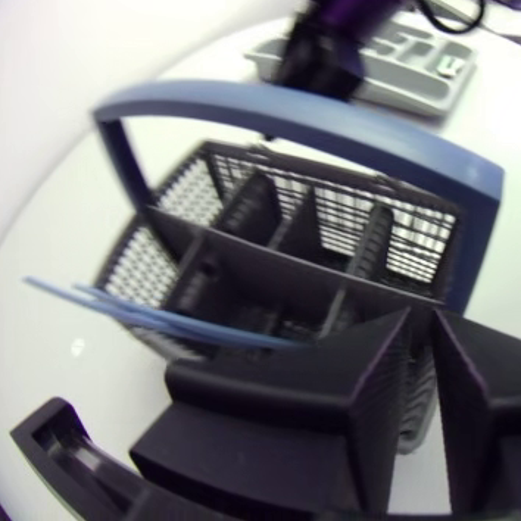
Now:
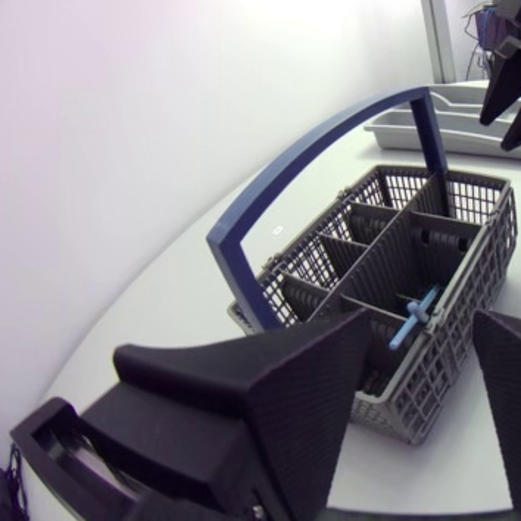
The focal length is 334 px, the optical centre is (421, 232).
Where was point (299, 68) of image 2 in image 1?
out of view
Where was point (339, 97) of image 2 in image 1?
[232, 12]
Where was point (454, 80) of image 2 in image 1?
hidden
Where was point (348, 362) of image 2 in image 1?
on the gripper
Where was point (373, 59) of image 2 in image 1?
out of view
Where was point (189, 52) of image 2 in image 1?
out of view
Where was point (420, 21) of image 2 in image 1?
out of view
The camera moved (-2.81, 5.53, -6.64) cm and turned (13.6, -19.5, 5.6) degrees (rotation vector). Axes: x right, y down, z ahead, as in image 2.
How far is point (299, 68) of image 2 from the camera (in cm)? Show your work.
Same point in image 1: out of view, so can't triangulate
Depth ≈ 77.9 cm
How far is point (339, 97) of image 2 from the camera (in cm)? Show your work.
Same point in image 1: (232, 12)
Lens distortion: too large to triangulate
Depth ≈ 94.4 cm
